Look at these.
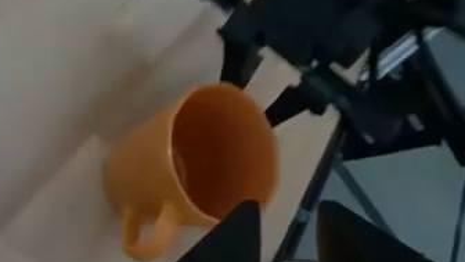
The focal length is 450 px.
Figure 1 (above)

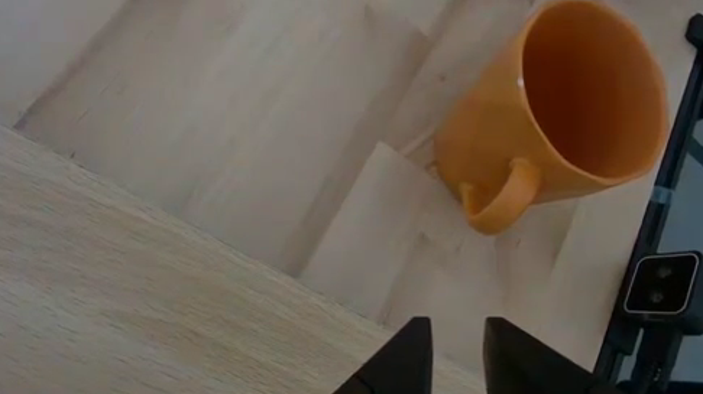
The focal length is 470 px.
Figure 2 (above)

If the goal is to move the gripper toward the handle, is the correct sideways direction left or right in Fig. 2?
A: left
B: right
B
